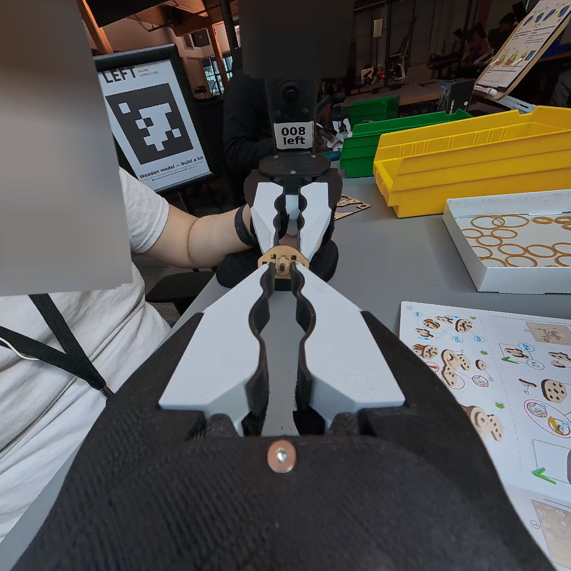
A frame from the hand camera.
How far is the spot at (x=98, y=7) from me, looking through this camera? The spot at (x=98, y=7) sits 3.95 meters from the camera.
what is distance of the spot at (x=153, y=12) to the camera The spot at (x=153, y=12) lies at roughly 4.76 meters from the camera.
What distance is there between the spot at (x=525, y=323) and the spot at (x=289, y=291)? The distance separating the spot at (x=525, y=323) and the spot at (x=289, y=291) is roughly 0.24 meters.
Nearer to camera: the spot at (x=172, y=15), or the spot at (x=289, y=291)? Looking at the spot at (x=172, y=15) and the spot at (x=289, y=291), the camera sits closer to the spot at (x=289, y=291).
